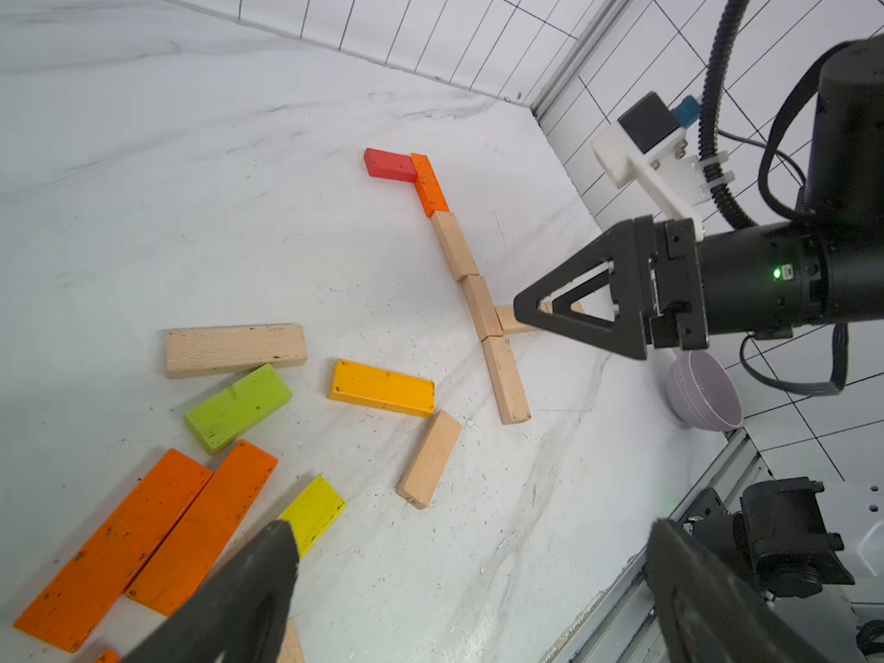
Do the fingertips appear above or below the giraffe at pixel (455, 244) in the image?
In the image, the fingertips are below the giraffe at pixel (455, 244).
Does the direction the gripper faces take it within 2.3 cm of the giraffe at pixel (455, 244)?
no
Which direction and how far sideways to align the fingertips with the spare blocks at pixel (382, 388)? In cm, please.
It comes to 6.6 cm to the left.
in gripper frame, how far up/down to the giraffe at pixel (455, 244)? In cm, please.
Shift 5.4 cm down.
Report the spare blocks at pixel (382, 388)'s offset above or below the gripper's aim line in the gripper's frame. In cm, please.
Go 11.4 cm down.
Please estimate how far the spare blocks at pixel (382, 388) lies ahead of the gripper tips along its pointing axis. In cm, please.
Approx. 20.7 cm.
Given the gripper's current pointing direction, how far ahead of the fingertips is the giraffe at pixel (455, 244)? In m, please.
It's 0.391 m.
